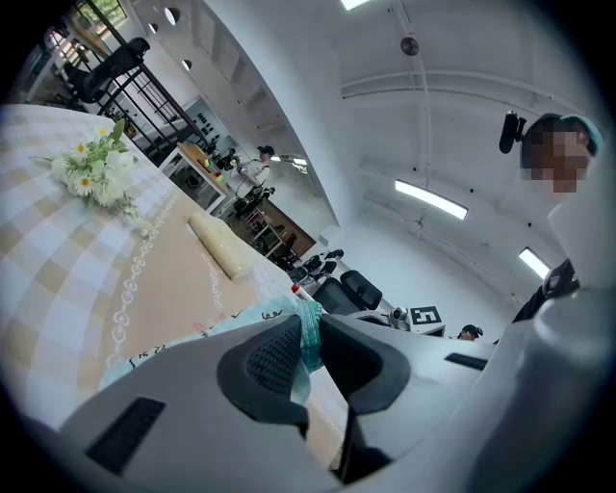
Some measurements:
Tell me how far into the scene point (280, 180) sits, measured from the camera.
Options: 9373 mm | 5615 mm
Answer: 5615 mm
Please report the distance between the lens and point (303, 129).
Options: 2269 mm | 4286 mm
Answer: 2269 mm
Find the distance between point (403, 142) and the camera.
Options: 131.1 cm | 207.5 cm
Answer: 207.5 cm
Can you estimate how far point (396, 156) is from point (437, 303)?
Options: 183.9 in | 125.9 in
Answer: 125.9 in
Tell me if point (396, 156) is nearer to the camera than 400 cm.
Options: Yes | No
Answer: Yes
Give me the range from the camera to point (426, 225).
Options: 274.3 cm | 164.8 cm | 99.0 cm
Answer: 274.3 cm
